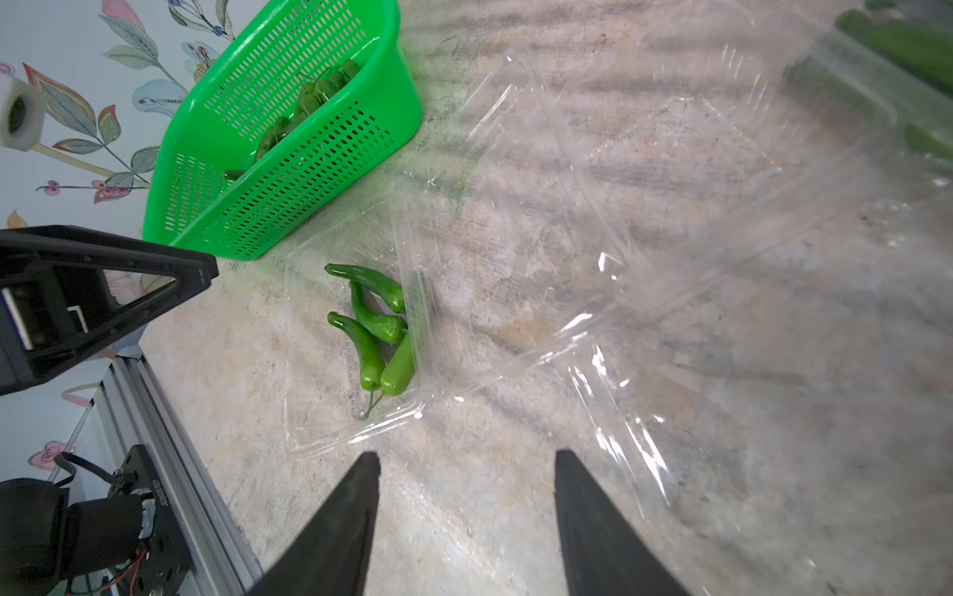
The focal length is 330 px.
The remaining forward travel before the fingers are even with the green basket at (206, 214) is 0.260 m.
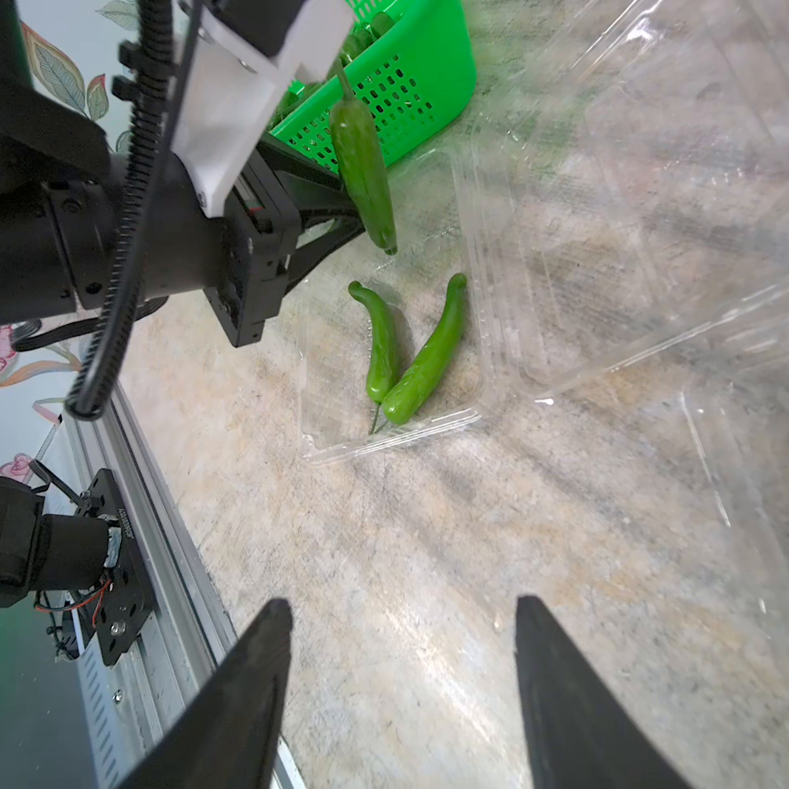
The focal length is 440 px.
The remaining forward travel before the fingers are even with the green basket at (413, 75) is 0.299 m.
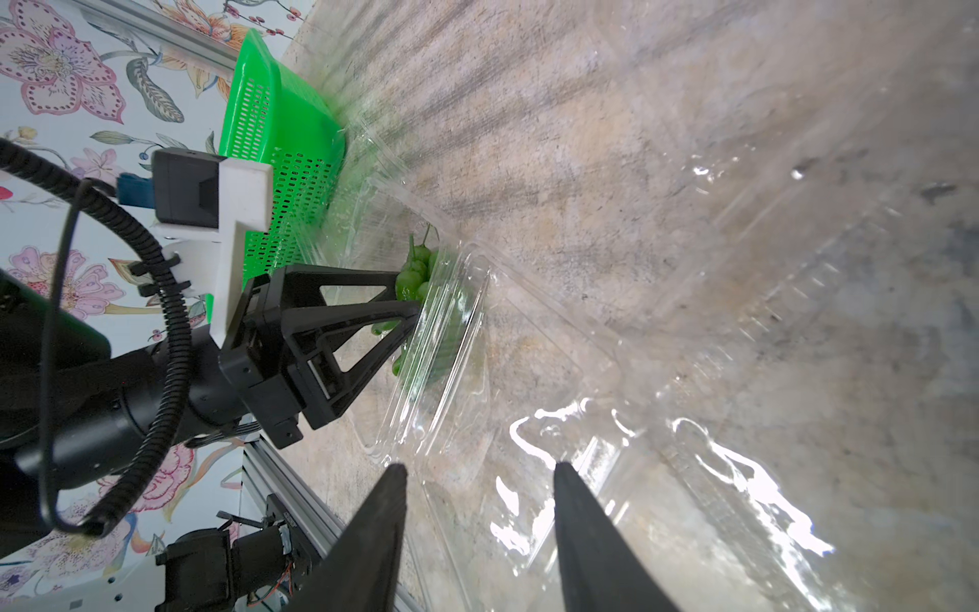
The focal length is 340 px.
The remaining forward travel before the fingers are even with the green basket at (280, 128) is 0.340 m.
